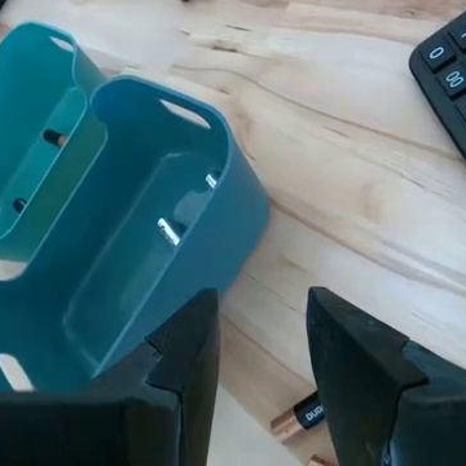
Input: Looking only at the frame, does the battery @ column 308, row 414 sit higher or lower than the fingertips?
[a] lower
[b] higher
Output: a
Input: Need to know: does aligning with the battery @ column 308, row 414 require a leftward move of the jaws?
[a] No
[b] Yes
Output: a
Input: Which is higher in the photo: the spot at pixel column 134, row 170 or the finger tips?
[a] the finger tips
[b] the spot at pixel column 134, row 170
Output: b
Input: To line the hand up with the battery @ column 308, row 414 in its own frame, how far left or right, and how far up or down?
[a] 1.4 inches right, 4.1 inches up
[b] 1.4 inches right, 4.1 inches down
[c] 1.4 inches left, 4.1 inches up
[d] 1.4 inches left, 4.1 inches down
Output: b
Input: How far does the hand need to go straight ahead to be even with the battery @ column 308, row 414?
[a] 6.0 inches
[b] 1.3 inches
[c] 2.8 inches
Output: c
